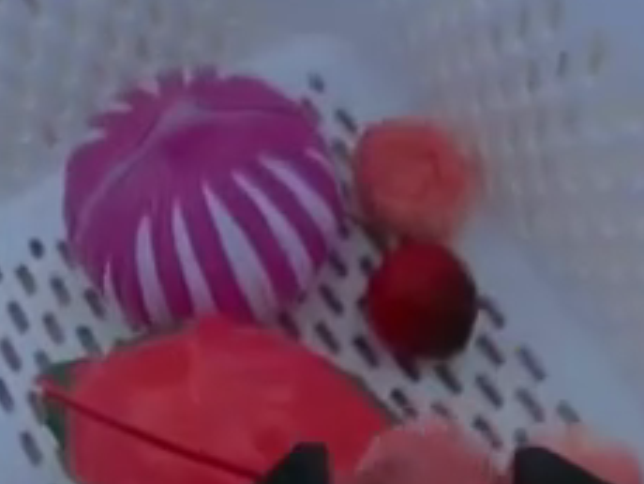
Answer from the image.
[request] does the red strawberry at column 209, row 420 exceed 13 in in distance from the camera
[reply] no
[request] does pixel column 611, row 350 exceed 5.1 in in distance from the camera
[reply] yes
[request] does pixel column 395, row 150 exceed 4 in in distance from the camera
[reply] yes
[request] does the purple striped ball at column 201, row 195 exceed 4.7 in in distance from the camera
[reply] yes
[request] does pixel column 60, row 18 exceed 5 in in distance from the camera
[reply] yes
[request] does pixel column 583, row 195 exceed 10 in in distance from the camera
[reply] no
